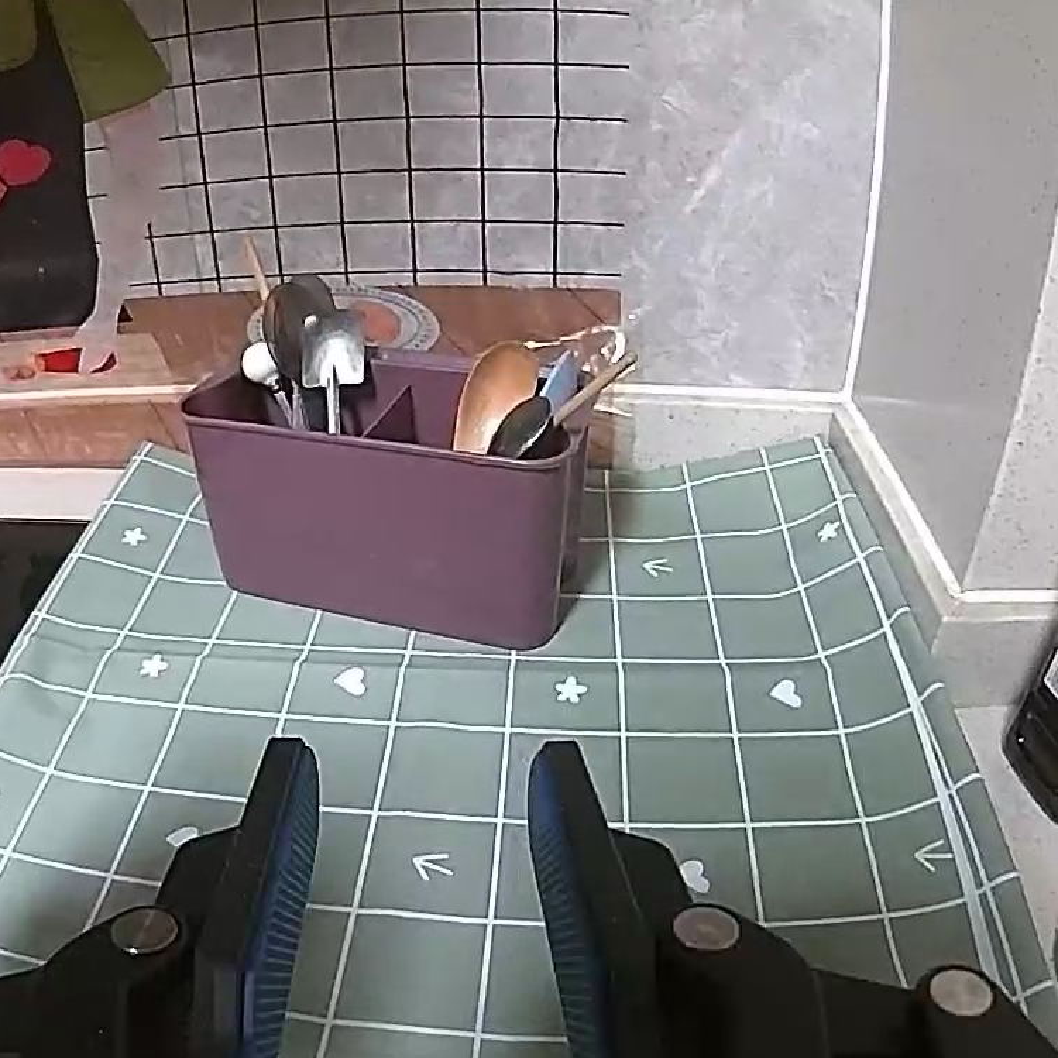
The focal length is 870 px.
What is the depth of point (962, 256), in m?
0.32
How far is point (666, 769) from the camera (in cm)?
34.2
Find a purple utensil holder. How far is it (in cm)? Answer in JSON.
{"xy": [406, 533], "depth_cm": 39.1}
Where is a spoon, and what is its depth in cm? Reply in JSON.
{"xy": [500, 381], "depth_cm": 38.4}
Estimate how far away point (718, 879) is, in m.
0.29
